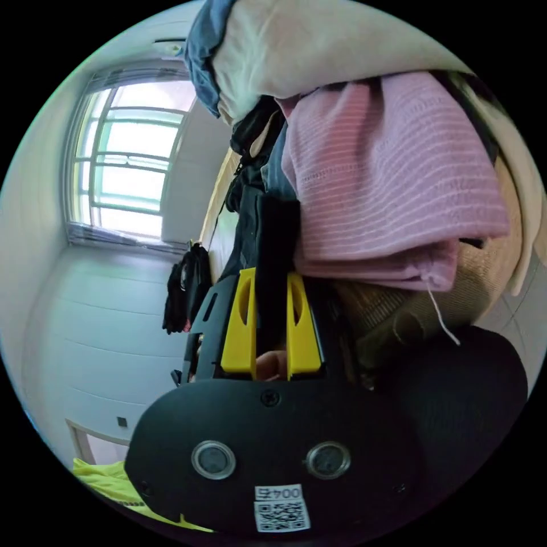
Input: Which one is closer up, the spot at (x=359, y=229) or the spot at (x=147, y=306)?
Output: The spot at (x=359, y=229).
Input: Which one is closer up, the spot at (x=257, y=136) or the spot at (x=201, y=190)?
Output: The spot at (x=257, y=136).
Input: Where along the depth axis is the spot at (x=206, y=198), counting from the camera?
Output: 2.12 m.
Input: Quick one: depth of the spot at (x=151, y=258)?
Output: 2.32 m.
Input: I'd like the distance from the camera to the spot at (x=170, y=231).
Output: 2.28 m.
